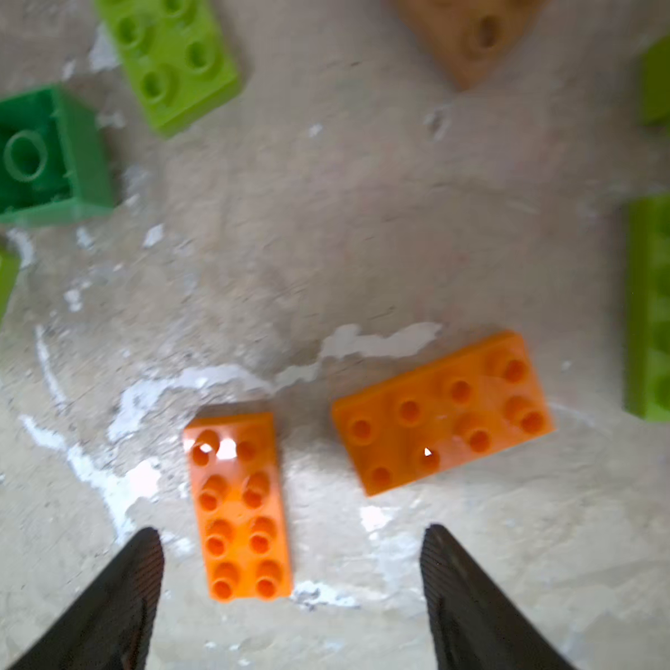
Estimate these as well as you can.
**Would the gripper have to move left or right to meet the small orange brick located at <242, 504>?
(A) left
(B) right**
(A) left

**How far does the arm still need to advance before the fingertips are even with the small orange brick located at <242, 504>?
(A) 68 millimetres
(B) 45 millimetres
(C) 30 millimetres
(D) 103 millimetres**
(C) 30 millimetres

